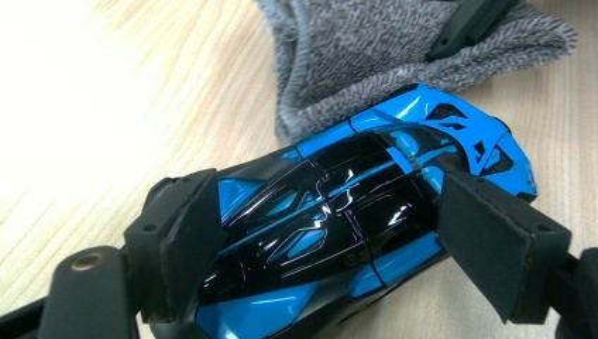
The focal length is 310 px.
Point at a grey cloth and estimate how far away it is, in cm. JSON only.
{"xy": [351, 44], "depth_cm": 12.5}
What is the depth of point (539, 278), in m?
0.061
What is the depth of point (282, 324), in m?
0.080
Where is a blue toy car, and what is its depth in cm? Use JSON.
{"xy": [329, 208], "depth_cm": 8.9}
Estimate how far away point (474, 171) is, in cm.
10.3
